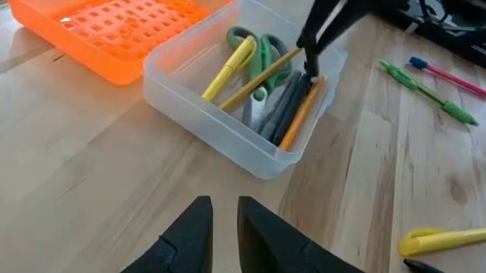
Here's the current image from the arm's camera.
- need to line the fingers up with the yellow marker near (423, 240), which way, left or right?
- It's right for the yellow marker near (423, 240).
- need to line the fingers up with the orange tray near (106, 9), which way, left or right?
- It's left for the orange tray near (106, 9).
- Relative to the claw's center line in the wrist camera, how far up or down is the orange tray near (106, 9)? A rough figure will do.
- It's 0.08 m up.
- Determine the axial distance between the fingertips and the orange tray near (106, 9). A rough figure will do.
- 0.27 m or so.
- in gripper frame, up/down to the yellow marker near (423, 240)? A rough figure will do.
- 0.09 m down relative to the gripper axis.
